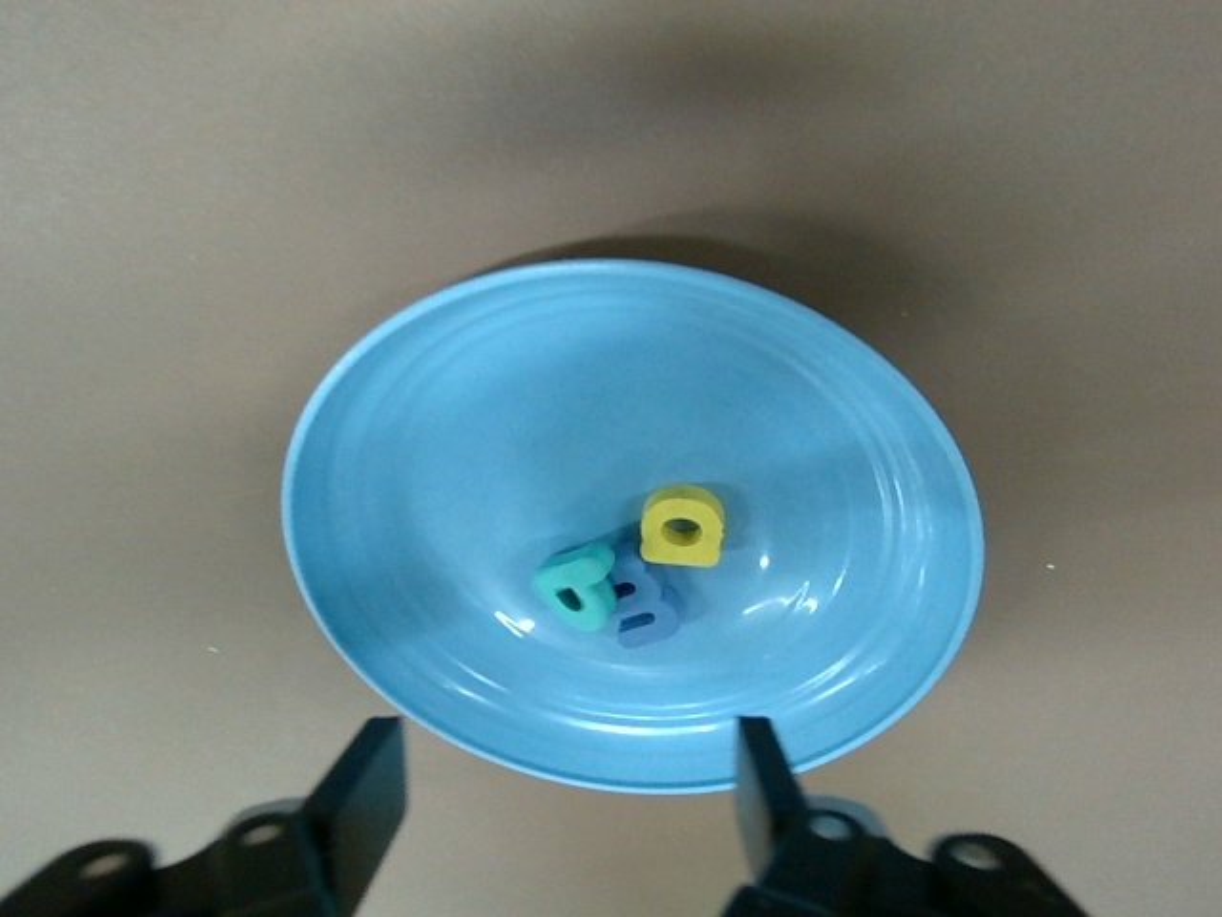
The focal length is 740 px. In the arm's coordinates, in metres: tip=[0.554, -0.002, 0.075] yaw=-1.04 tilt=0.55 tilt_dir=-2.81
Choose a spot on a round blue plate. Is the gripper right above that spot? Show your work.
Round blue plate: pixel (421, 440)
Going straight down, the gripper lands at: (610, 527)
Offset right in the picture ~ -0.054 m
Offset up in the picture ~ 0.030 m
Picture right, in the arm's axes = (cos(yaw), sin(yaw)) = (cos(-1.04), sin(-1.04)) = (0.506, -0.862)
Picture up, in the arm's axes = (-sin(yaw), cos(yaw)) = (0.862, 0.506)
Move = offset right * picture right + offset up * picture up = -0.054 * (0.506, -0.862) + 0.030 * (0.862, 0.506) = (-0.001, 0.062) m
Target = tip + move = (0.554, -0.002) + (-0.001, 0.062) = (0.553, 0.060) m
Distance to move = sqrt((-0.001)**2 + 0.062**2) = 0.062 m
Lined up (within 0.02 m)? 0.062 >= 0.02, so no
